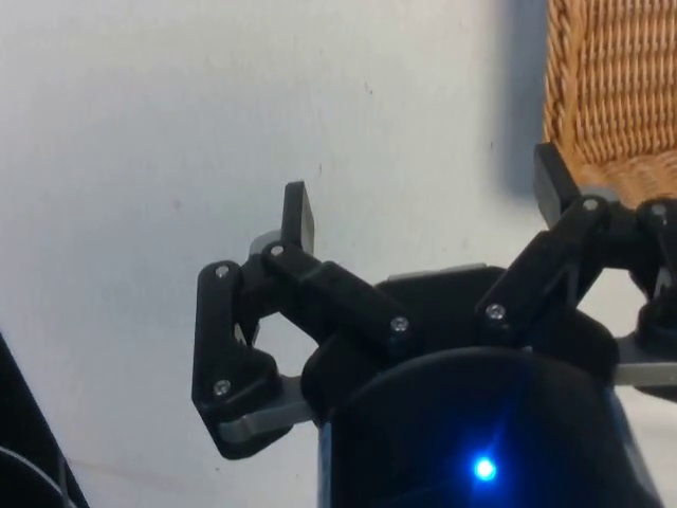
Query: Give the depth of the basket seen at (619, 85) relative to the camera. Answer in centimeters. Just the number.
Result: 42.8
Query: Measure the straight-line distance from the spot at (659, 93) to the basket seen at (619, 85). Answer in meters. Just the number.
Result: 0.030
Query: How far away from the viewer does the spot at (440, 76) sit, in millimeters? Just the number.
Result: 438
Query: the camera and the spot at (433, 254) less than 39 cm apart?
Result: no
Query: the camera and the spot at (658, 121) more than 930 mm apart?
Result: no
